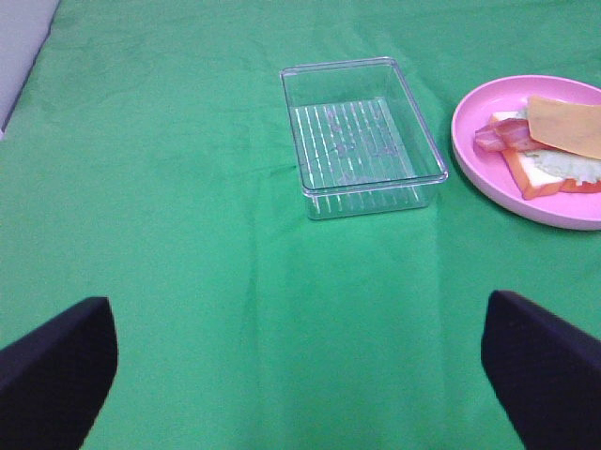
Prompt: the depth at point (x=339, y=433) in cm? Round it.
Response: 33

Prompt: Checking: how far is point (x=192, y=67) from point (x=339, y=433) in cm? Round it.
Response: 47

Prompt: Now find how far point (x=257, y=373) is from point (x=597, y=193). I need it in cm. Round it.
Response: 37

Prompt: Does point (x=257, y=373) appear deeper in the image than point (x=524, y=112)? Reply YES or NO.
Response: NO

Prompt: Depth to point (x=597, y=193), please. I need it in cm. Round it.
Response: 46

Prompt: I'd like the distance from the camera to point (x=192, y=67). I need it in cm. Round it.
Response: 61

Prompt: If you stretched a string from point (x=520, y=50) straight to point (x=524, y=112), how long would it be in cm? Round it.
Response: 17

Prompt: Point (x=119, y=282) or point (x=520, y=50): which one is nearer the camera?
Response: point (x=119, y=282)

